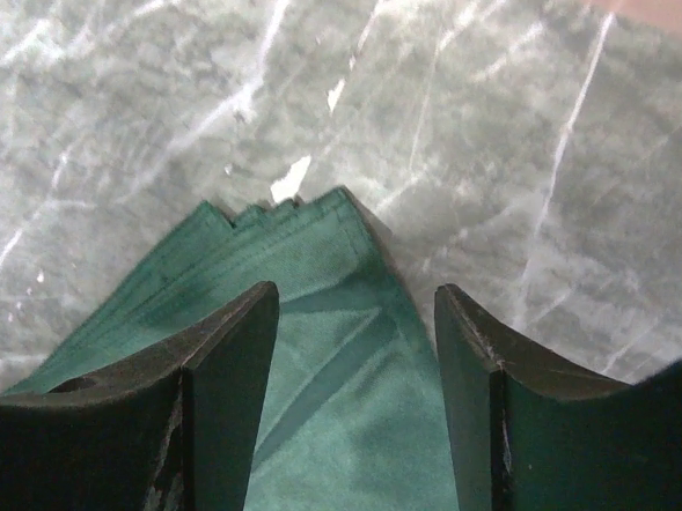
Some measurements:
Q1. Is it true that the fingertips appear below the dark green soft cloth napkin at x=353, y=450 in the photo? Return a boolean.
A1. false

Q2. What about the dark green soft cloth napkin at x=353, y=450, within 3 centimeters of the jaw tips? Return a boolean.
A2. false

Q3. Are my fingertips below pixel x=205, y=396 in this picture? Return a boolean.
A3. false

